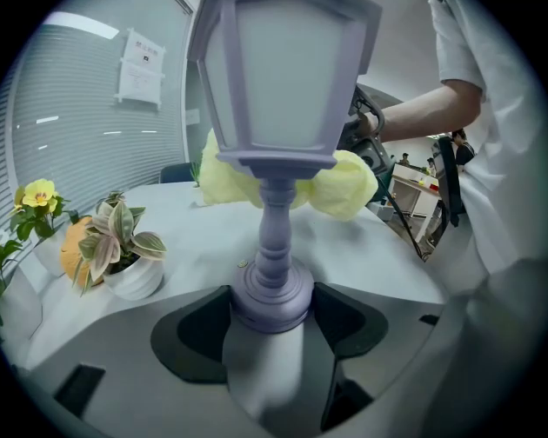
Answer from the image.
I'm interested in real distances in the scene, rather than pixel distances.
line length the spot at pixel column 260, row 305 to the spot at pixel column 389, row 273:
6 inches
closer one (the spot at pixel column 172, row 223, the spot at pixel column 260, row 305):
the spot at pixel column 260, row 305
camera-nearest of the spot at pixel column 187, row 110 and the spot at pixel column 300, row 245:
the spot at pixel column 300, row 245
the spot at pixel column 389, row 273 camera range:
5 inches
